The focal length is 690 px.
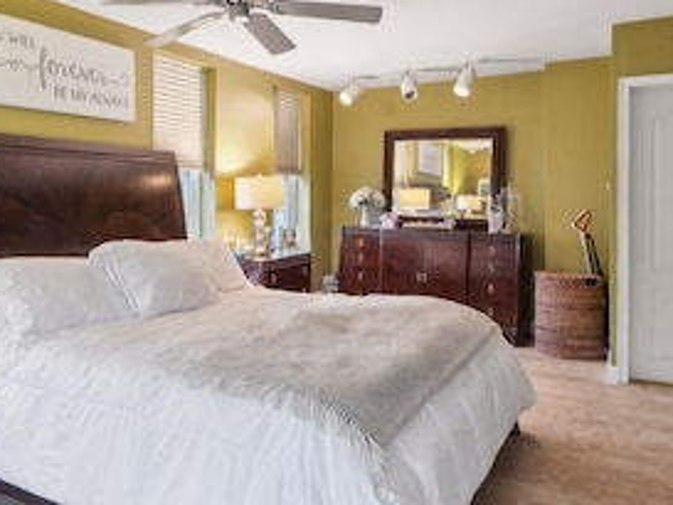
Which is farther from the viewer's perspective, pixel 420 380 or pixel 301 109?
pixel 301 109

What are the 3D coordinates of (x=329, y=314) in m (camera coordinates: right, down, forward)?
(-0.06, 0.29, 3.36)

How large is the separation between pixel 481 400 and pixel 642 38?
123 inches

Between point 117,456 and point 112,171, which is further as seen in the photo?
point 112,171

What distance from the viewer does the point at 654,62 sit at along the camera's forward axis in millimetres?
4850

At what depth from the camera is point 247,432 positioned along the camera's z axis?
6.92 feet

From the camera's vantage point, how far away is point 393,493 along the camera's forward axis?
1950mm

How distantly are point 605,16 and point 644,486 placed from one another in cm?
297

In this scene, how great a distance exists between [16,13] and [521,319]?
484 cm

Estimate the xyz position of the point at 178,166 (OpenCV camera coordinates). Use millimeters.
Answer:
(-1213, -657, 5042)

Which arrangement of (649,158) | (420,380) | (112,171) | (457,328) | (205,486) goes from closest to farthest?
(205,486) < (420,380) < (457,328) < (112,171) < (649,158)

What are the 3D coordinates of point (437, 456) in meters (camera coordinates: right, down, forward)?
(0.30, 0.65, 2.33)

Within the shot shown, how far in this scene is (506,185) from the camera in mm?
6798

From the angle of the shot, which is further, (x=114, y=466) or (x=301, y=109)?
(x=301, y=109)

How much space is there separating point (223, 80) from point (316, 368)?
3.64 metres

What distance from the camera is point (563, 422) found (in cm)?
425

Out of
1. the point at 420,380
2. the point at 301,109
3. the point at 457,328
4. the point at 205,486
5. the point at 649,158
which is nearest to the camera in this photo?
the point at 205,486

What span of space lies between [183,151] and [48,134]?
135cm

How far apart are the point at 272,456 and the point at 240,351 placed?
0.59 meters

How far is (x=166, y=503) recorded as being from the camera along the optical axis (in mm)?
2230

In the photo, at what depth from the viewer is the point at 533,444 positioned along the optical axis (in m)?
3.85

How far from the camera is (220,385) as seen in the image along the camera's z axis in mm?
2232

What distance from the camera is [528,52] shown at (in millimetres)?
5832
